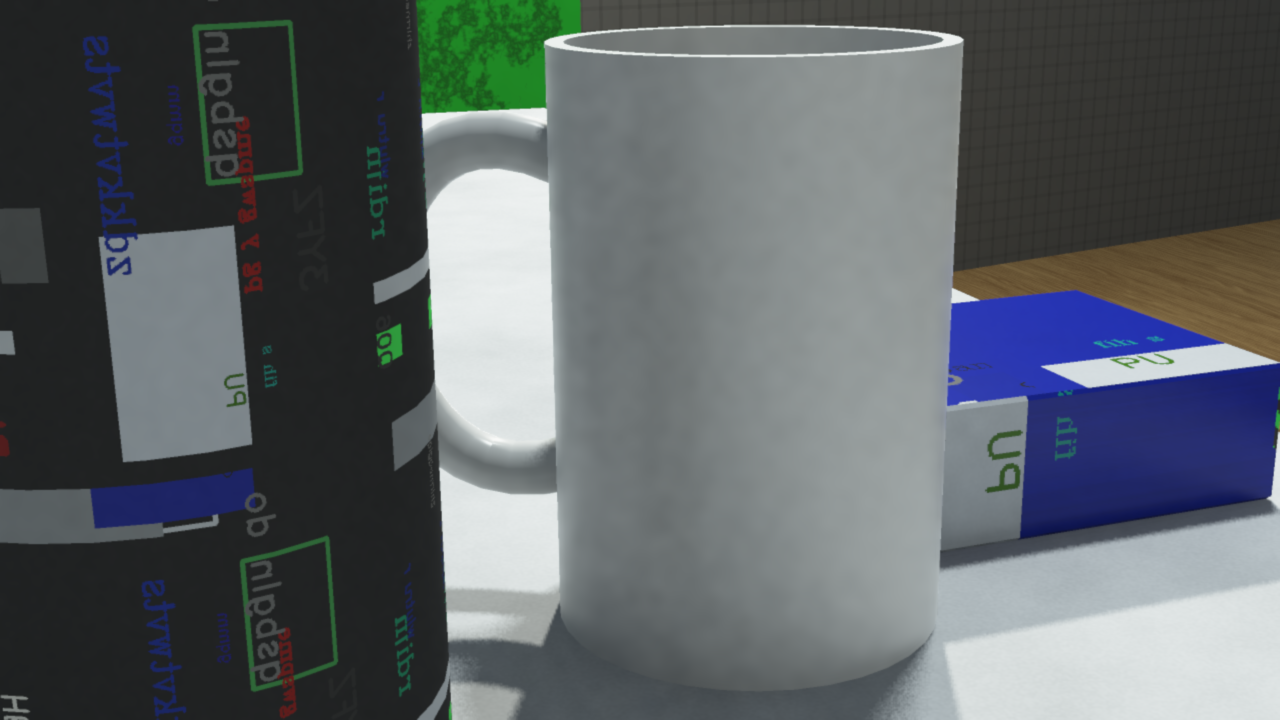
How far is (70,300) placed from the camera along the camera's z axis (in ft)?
0.474

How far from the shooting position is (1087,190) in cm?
471.3

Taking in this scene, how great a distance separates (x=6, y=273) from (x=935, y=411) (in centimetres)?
15.2

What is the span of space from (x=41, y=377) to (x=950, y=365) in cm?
20.8

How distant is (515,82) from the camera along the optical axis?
1.835 metres

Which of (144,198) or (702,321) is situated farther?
(702,321)

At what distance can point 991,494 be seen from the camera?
0.298m

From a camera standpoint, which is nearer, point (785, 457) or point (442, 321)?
point (785, 457)

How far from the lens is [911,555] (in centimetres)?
25.1

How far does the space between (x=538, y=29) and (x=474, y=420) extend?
1.505m

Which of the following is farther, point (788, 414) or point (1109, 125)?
point (1109, 125)

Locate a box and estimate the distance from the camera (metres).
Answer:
[1095,419], 0.302 metres

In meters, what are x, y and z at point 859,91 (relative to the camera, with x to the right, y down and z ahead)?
(0.032, -0.039, 0.222)

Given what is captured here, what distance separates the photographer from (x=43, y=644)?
154 millimetres

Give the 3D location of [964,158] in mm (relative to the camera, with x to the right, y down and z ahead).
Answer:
(931, -578, 4424)

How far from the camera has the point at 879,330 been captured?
9.23 inches

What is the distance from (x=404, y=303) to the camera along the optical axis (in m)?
0.169

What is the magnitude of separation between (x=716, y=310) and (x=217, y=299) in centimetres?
9.6
